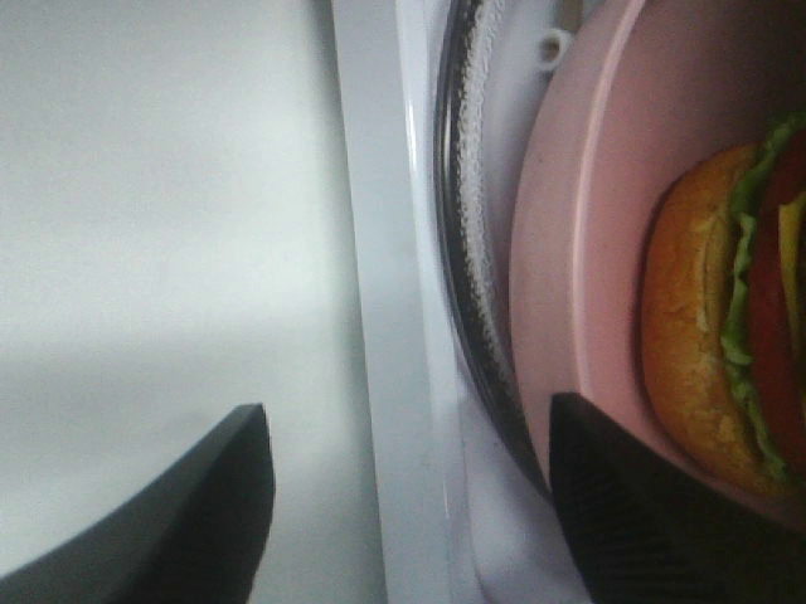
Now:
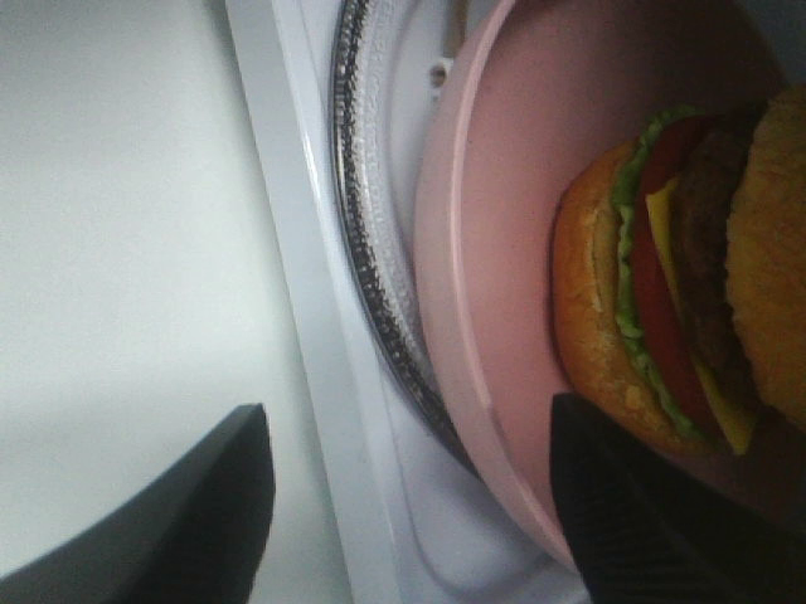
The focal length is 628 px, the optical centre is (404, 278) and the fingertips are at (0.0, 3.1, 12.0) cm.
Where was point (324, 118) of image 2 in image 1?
[432, 82]
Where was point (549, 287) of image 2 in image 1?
[638, 297]
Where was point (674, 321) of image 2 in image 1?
[788, 351]
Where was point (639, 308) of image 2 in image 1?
[750, 333]
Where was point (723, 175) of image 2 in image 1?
out of view
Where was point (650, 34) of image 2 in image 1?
[769, 31]
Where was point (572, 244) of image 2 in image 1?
[677, 252]
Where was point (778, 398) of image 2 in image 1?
out of view
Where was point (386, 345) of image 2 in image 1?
[469, 337]
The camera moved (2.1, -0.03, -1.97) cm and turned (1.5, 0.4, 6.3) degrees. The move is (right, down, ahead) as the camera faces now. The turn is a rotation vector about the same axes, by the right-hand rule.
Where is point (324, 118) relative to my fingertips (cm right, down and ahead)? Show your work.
Same point in image 1: (432, 82)
Lens distortion: small
With the camera's turn undone = (432, 82) rotated by (-1.5, -0.4, -6.3) degrees = (407, 98)
Shift in x = 407 − 324 = 83 px
Pixels from centre = 407 − 404 = 3 px
Depth = (focal length × move right − pixels from centre × move ahead) ÷ shift = (628 × 2.1 − 3 × (-1.97)) ÷ 83 = (1318.8 − (-5.91)) ÷ 83 = 1324.71 ÷ 83 = 16.0 cm
Right of the camera = (x − centre x) × depth ÷ focal length = (324 − 404) × 16.0 ÷ 628 = -2.0 cm
Down from the camera = (y − centre y) × depth ÷ focal length = (118 − 278) × 16.0 ÷ 628 = -4.1 cm
Offset = (right, down, depth) − fingertips = (-2.0, -4.1, 16.0) − (0.0, 3.1, 12.0) = (-2.0, -7.2, 4.0) cm
If I closed now, would that point be between the fingertips? no
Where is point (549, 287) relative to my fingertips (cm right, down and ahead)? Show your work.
Same point in image 1: (638, 297)
Lens distortion: small
With the camera's turn undone = (638, 297) rotated by (-1.5, -0.4, -6.3) degrees = (635, 288)
Shift in x = 635 − 549 = 86 px
Pixels from centre = 635 − 404 = 231 px
Depth = (focal length × move right − pixels from centre × move ahead) ÷ shift = (628 × 2.1 − 231 × (-1.97)) ÷ 86 = (1318.8 − (-455.07)) ÷ 86 = 1773.87 ÷ 86 = 20.6 cm
Right of the camera = (x − centre x) × depth ÷ focal length = (549 − 404) × 20.6 ÷ 628 = 4.8 cm
Down from the camera = (y − centre y) × depth ÷ focal length = (287 − 278) × 20.6 ÷ 628 = 0.3 cm
Offset = (right, down, depth) − fingertips = (4.8, 0.3, 20.6) − (0.0, 3.1, 12.0) = (4.8, -2.8, 8.6) cm
If I closed now, would that point be between the fingertips? no
